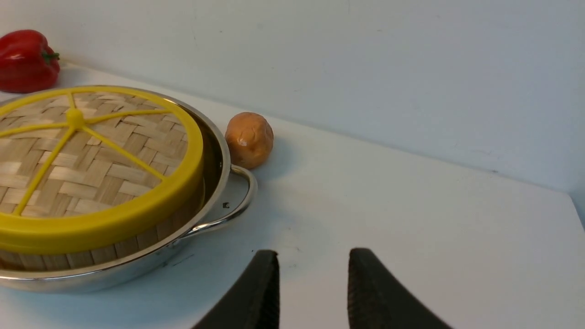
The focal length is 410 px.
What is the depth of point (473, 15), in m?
0.48
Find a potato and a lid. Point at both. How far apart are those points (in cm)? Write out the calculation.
Potato: at (248, 133), depth ≈ 49.8 cm
Lid: at (98, 140), depth ≈ 37.5 cm
Gap in the image plane ≈ 12.1 cm
Depth gap = 49.8 − 37.5 = 12.3 cm
Straight-line distance = √(gap in the image plane² + depth gap²) = √(12.1² + 12.3²) = 17.3 cm
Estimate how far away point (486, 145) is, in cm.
58.2
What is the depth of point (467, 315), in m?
0.42
